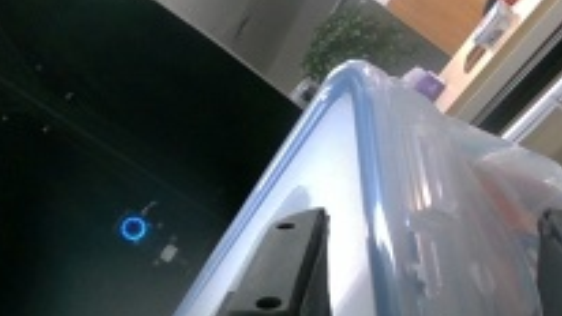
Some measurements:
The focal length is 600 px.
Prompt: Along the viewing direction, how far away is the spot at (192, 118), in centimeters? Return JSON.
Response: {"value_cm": 144.3}

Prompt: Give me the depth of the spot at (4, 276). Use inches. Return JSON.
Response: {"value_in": 53.5}

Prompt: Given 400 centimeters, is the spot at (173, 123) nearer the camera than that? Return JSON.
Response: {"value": true}

